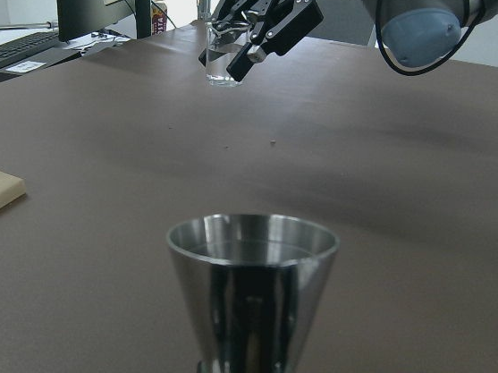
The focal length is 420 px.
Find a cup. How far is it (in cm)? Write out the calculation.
Position in the image: (226, 37)
Edges: (227, 86), (228, 22)
Apparent span = √((228 - 227)² + (86 - 22)²) = 64 px
Actual span ≈ 6.6 cm
Depth = focal length × actual span / apparent span = 420 × 6.6 / 64 = 43.3 cm
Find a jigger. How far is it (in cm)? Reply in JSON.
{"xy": [252, 272], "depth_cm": 9.9}
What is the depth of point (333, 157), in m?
0.550
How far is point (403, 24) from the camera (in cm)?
45.6
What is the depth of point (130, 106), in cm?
66.5
